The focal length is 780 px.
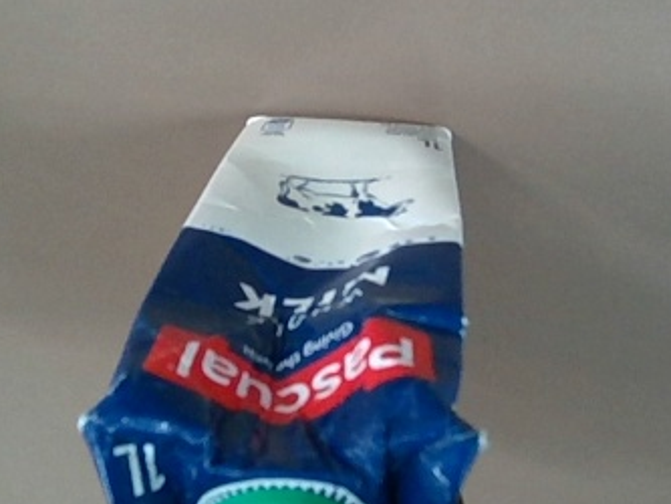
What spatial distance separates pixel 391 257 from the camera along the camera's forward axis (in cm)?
17.8

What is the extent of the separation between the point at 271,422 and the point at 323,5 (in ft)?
0.60

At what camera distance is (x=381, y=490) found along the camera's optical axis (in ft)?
0.38

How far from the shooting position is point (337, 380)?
133mm

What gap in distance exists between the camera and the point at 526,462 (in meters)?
0.34

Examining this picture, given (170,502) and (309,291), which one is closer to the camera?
(170,502)

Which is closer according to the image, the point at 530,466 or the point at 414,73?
the point at 414,73

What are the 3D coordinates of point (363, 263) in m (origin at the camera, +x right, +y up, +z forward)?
(0.007, -0.002, 0.178)

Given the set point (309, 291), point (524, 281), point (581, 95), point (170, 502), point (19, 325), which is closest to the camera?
point (170, 502)

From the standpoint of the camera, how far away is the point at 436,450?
11.7 cm

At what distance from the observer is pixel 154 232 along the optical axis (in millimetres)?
309

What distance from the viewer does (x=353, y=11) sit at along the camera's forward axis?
0.27m

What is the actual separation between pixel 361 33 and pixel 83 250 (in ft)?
0.46

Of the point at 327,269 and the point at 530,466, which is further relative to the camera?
the point at 530,466

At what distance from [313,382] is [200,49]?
0.589 ft

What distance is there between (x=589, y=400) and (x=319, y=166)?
0.17 metres

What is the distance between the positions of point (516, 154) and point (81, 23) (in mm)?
164

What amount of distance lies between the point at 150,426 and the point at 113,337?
0.22 m

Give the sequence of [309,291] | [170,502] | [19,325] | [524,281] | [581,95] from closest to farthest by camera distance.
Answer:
[170,502]
[309,291]
[581,95]
[524,281]
[19,325]

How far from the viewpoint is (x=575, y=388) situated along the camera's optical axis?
32.3cm

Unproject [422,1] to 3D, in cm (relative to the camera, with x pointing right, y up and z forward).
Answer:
(3.0, 8.7, 26.8)

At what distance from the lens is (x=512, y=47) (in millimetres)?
272

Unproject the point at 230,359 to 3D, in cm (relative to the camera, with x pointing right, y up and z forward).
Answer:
(-1.8, -1.9, 13.6)
